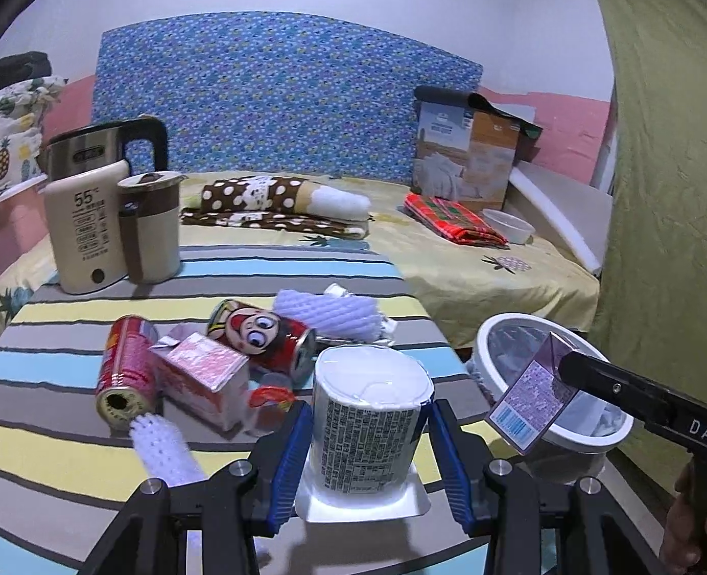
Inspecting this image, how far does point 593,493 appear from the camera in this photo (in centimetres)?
5.0

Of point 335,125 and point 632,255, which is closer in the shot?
point 632,255

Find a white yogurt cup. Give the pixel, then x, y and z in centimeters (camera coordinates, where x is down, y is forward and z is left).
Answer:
(368, 428), at (4.7, 10.0, -0.5)

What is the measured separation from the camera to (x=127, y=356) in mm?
183

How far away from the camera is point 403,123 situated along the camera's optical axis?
143.6 centimetres

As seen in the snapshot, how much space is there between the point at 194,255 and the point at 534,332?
0.535 meters

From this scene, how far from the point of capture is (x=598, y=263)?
0.894 metres

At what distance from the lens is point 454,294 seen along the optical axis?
696 millimetres

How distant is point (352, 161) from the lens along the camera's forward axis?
4.835ft

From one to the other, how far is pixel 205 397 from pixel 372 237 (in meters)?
0.697

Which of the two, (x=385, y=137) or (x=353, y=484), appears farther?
(x=385, y=137)

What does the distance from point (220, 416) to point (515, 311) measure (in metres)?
0.791

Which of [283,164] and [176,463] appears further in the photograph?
[283,164]

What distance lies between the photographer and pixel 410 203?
43.42 inches

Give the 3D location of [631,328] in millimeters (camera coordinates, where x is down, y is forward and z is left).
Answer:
(102, 742, -922)

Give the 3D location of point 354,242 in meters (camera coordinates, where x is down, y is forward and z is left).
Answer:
(-0.112, 0.784, -0.001)

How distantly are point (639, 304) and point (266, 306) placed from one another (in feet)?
3.588

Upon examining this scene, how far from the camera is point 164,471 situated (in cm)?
13.6
